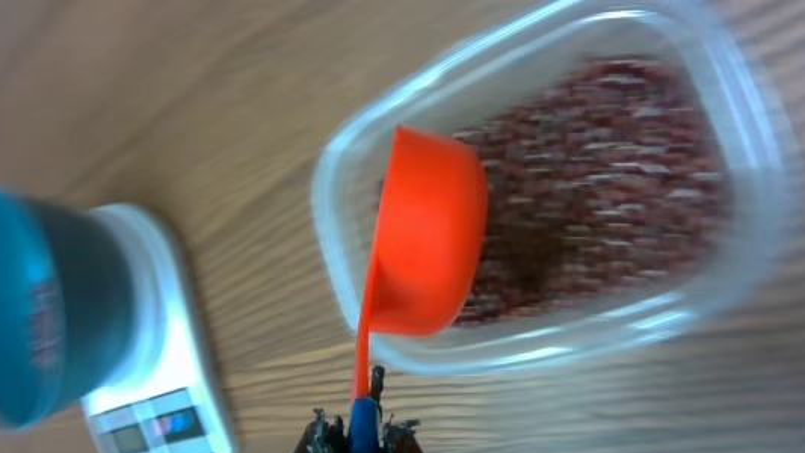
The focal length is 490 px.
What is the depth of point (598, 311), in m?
0.20
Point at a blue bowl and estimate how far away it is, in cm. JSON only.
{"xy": [8, 317], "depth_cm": 39.9}
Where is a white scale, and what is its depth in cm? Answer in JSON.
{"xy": [156, 414], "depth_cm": 38.4}
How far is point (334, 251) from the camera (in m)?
0.22
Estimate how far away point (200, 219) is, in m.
0.37
